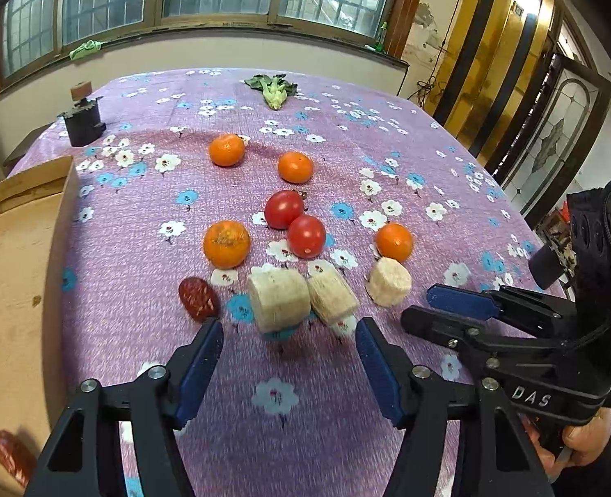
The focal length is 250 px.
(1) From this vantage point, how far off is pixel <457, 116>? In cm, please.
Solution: 111.4
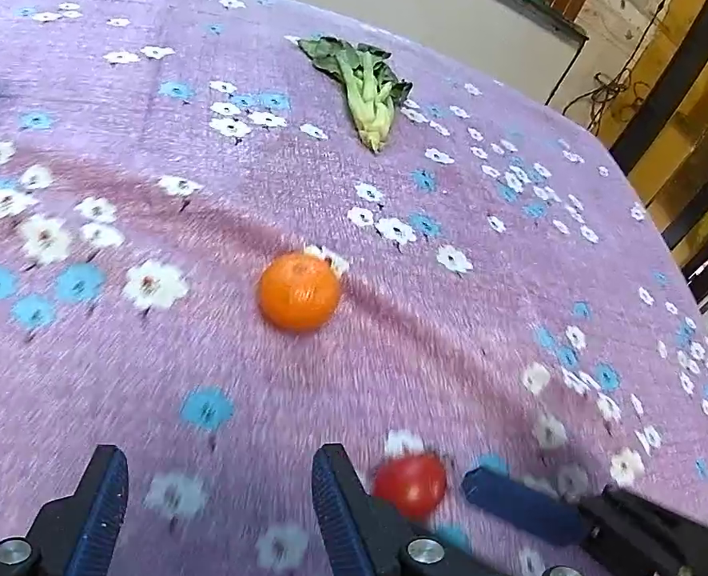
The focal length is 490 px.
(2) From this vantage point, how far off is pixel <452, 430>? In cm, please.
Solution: 23.4
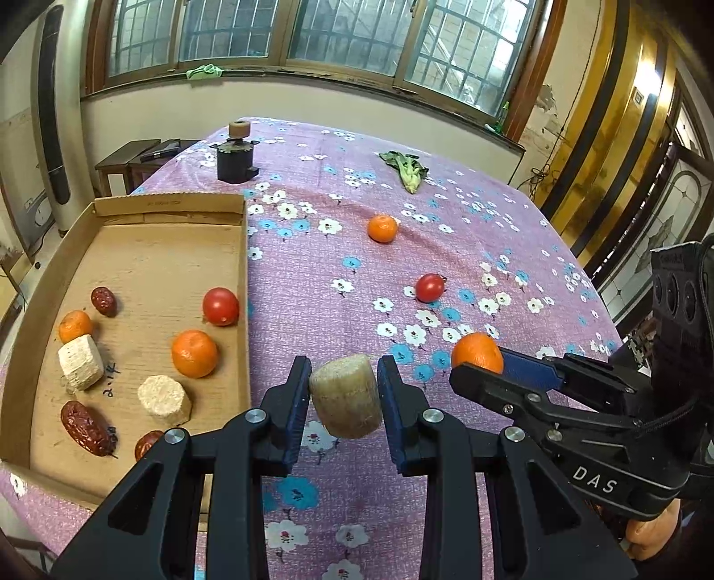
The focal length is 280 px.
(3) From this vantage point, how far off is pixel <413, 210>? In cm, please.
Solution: 41.8
